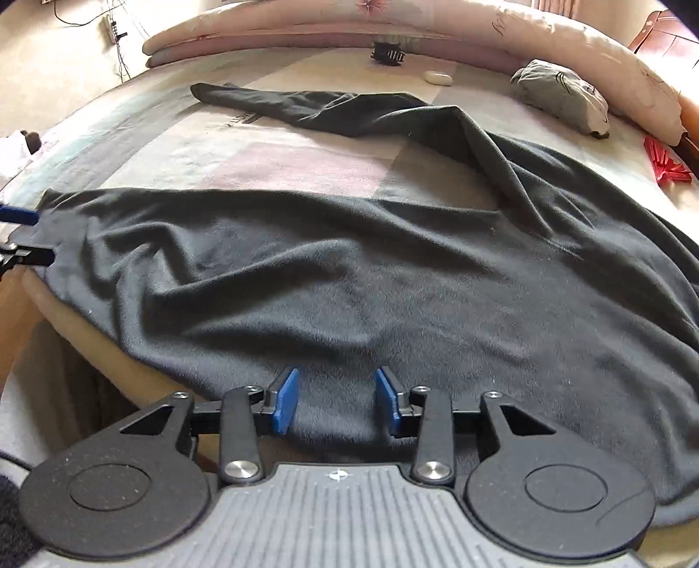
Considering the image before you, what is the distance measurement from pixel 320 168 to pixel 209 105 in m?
0.321

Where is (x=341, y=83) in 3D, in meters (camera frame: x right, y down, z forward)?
(0.003, -0.385, 0.483)

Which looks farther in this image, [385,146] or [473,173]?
[385,146]

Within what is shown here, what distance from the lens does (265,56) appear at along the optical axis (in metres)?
0.696

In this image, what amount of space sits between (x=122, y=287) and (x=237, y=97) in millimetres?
368

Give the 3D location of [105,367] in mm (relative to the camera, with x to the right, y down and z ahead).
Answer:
(-168, 47, 187)

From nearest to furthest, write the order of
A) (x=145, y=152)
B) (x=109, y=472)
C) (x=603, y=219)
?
(x=109, y=472)
(x=603, y=219)
(x=145, y=152)

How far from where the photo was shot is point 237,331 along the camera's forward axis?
18.8cm

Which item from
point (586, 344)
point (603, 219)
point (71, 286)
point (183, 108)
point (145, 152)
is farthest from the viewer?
point (183, 108)

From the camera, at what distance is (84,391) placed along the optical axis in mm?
282

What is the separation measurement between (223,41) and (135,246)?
1.063 meters

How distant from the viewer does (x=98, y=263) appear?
22.6cm

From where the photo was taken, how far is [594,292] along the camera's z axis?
0.193m

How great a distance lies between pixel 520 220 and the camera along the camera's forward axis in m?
0.232

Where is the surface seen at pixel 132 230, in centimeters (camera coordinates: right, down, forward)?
(-18.7, -6.4, 24.6)

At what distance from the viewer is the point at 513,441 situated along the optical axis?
0.206 ft

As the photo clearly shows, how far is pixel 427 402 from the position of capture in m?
0.090

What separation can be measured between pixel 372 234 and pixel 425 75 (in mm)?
476

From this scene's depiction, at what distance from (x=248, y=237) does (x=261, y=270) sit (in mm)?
43

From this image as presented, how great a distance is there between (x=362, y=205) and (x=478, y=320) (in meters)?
0.116

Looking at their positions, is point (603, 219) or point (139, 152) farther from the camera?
point (139, 152)

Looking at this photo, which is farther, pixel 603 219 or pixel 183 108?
pixel 183 108

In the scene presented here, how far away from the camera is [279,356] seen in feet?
0.585
